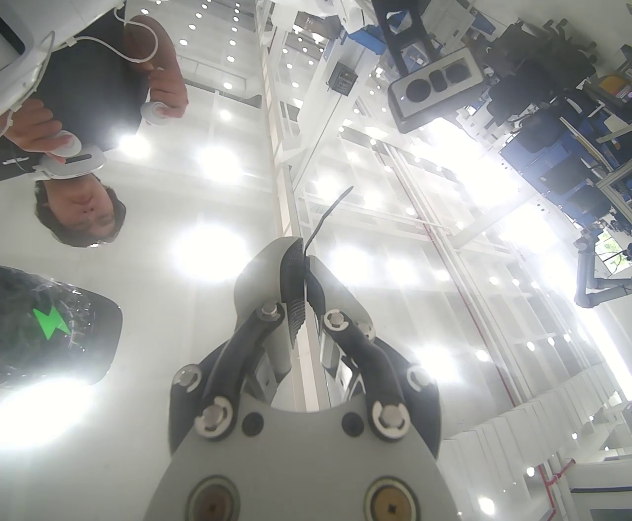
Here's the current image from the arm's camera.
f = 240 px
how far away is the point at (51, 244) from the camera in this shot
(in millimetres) 2605 mm, roughly.
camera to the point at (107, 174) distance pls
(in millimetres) I'd say 3283 mm.
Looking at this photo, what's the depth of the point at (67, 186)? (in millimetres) Somewhere near 603 mm.
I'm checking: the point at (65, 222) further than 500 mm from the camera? yes
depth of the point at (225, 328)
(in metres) I'd estimate 3.001 m.
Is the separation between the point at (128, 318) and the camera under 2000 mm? no
